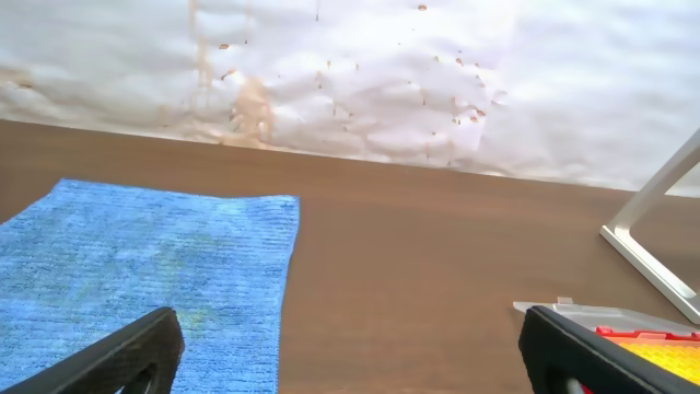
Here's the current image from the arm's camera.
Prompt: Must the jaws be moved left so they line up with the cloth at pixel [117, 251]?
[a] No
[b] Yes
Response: [b] Yes

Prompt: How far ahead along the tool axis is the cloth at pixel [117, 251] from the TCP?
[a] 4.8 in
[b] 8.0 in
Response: [b] 8.0 in

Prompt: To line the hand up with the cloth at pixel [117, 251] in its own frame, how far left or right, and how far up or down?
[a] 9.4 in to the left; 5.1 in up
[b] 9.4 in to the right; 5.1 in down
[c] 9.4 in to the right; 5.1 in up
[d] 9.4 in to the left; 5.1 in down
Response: [d] 9.4 in to the left; 5.1 in down

